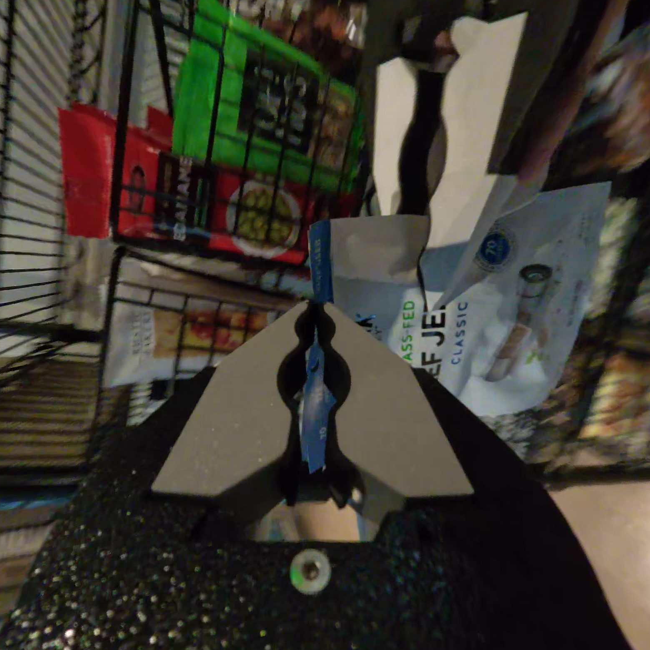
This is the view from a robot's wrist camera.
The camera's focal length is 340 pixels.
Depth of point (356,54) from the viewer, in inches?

10 in

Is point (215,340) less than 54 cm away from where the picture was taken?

yep

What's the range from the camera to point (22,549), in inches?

9 in

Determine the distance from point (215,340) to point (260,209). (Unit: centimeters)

10 cm

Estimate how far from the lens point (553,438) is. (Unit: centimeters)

39 cm

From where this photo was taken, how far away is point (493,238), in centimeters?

16 cm

